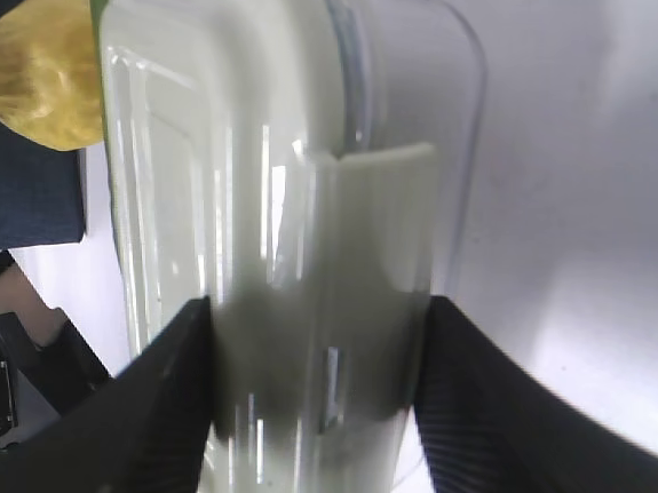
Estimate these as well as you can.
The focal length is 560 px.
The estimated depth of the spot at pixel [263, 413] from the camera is 11 cm.
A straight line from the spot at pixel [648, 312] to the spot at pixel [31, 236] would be 37 cm long.
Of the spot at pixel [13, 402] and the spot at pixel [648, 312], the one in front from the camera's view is the spot at pixel [648, 312].
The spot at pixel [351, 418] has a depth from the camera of 10 cm.
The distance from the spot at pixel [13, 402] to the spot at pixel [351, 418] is 70 cm.
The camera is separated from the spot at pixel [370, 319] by 10 cm.
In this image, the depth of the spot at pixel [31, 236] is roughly 38 cm.
